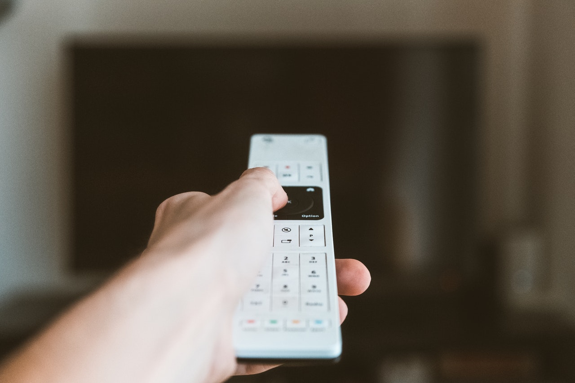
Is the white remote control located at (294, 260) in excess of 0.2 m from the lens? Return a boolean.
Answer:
true
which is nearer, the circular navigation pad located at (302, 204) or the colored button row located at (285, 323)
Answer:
The colored button row, by the look of it.
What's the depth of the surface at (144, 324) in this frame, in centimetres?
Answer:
The surface at (144, 324) sits about 27.0 cm away.
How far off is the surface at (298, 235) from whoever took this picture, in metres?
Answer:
0.345 m, roughly.
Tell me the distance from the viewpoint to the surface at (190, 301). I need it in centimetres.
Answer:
The depth is 28.2 cm.
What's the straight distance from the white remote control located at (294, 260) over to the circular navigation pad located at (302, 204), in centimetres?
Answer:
Roughly 4.2 cm in a straight line.
